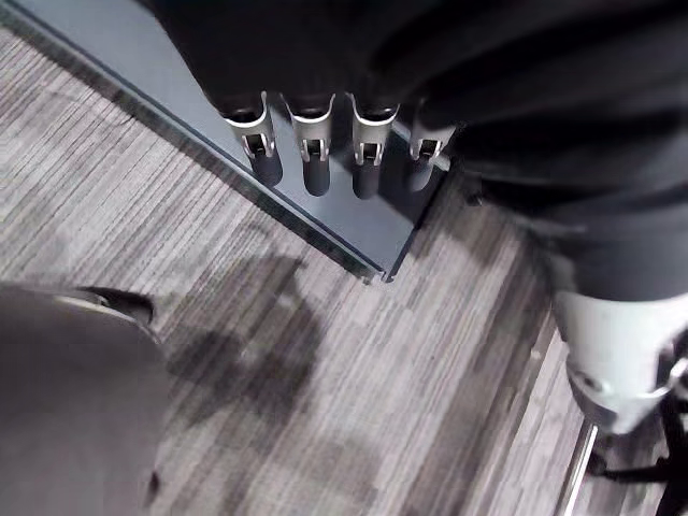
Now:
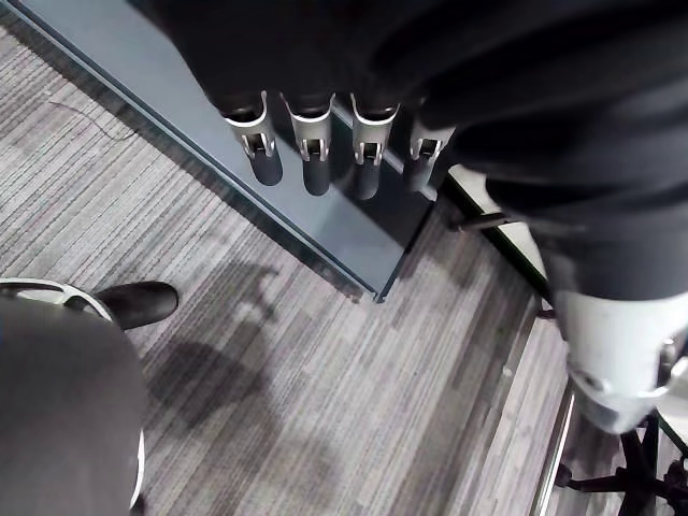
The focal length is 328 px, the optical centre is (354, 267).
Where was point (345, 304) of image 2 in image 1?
[356, 286]
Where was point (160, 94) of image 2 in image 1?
[145, 71]
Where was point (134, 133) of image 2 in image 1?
[131, 118]
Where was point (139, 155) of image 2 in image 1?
[137, 139]
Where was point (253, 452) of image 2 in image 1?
[264, 434]
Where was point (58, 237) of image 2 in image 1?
[64, 225]
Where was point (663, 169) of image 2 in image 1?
on the gripper
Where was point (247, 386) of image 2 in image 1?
[257, 369]
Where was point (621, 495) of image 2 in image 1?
[663, 485]
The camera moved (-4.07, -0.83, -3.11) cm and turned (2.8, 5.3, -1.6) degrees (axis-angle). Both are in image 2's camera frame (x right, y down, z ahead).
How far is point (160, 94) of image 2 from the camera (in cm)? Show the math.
Match in image 1: (145, 71)
Lens distortion: small
Without the rotation = (145, 71) rotated by (-2.8, -5.3, 1.6) degrees = (112, 74)
Parallax in x = 112 − 160 = -48 px
Pixels from centre = 112 − 354 = -242 px
Depth = (focal length × move right − pixels from centre × move ahead) / parallax = (328 × (-4.07) − (-242) × (-3.11)) / (-48) = (-1334.96 − 752.62) / (-48) = -2087.58 / (-48) = 43.5 cm
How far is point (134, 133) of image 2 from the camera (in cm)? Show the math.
Match in image 1: (131, 118)
Lens distortion: small
Without the rotation = (131, 118) rotated by (-2.8, -5.3, 1.6) degrees = (94, 120)
Parallax in x = 94 − 134 = -40 px
Pixels from centre = 94 − 354 = -260 px
Depth = (focal length × move right − pixels from centre × move ahead) / parallax = (328 × (-4.07) − (-260) × (-3.11)) / (-40) = (-1334.96 − 808.6) / (-40) = -2143.56 / (-40) = 53.6 cm
